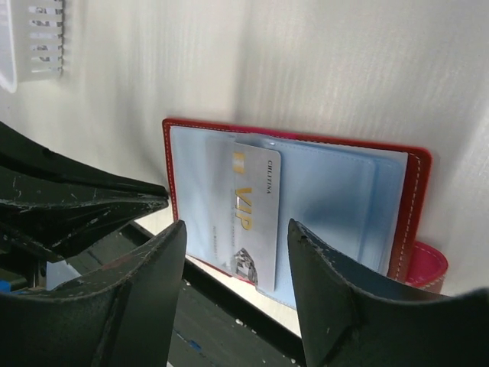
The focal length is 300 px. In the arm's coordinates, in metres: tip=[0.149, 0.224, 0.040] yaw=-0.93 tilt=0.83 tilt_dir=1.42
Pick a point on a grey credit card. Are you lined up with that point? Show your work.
Grey credit card: at (255, 164)
Going straight down, the gripper lands at: (266, 209)
Offset right in the picture ≈ -0.007 m
Offset up in the picture ≈ 0.025 m
Picture right, in the arm's axes = (cos(yaw), sin(yaw)) = (cos(-0.93), sin(-0.93)) = (0.598, -0.802)
Picture up, in the arm's axes = (-sin(yaw), cos(yaw)) = (0.802, 0.598)
Move = offset right · picture right + offset up · picture up = -0.007 · (0.598, -0.802) + 0.025 · (0.802, 0.598) = (0.016, 0.021) m
New position = tip + move = (0.149, 0.224) + (0.016, 0.021) = (0.165, 0.245) m
Distance to move = √(0.016² + 0.021²) = 0.026 m
Lined up (within 0.02 m)? 0.026 ≥ 0.02, so no
